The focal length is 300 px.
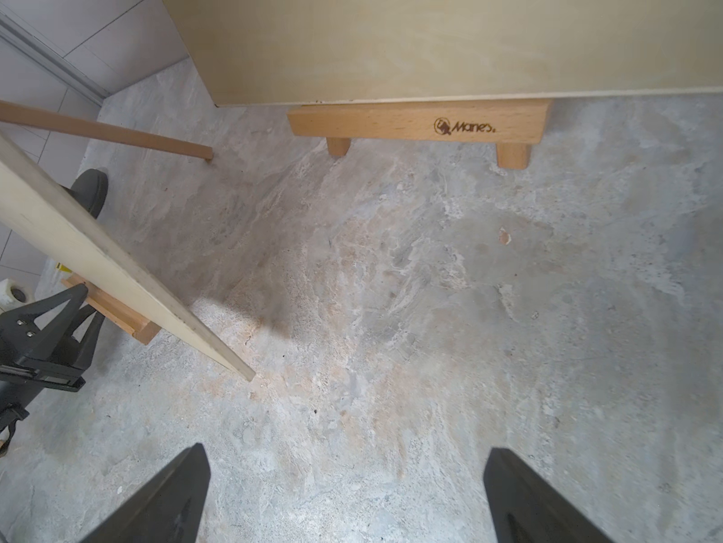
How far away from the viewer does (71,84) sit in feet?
2.086

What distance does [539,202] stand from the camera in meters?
0.220

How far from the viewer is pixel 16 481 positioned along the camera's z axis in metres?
0.402

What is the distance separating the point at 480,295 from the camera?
0.716 ft

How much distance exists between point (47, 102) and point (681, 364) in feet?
3.284

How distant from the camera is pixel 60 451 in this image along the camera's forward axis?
14.82 inches

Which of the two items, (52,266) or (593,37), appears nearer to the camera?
(593,37)

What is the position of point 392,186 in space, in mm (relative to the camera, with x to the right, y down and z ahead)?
(26, -69, 275)

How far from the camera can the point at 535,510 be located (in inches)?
2.79

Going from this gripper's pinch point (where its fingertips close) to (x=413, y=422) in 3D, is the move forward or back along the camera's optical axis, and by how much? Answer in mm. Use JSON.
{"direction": "forward", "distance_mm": 118}

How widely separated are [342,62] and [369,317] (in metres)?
0.181

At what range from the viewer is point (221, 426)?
279 millimetres

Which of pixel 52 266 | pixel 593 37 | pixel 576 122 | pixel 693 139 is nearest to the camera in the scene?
pixel 593 37

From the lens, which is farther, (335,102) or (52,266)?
(52,266)

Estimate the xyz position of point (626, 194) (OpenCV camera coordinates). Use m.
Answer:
(0.164, -0.044, 0.201)

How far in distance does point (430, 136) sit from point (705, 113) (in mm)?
158

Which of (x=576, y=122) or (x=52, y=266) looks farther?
(x=52, y=266)

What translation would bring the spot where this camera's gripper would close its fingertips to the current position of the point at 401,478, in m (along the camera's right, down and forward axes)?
(0.032, 0.076, 0.111)

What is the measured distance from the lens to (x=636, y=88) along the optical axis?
6.46 inches

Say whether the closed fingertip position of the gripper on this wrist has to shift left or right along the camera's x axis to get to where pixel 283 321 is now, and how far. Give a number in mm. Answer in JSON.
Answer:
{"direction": "left", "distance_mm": 70}

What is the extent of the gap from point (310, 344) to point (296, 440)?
73mm

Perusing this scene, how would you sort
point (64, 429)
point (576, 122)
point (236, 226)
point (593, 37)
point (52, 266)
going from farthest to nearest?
point (52, 266) > point (64, 429) > point (236, 226) > point (576, 122) > point (593, 37)

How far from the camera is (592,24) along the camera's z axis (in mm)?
155

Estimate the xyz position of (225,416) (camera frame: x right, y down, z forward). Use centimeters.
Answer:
(-13.1, 13.0, 28.0)

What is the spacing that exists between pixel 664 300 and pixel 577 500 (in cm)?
11.3

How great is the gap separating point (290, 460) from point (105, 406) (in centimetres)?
29.3

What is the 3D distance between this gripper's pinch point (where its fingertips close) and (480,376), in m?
0.138
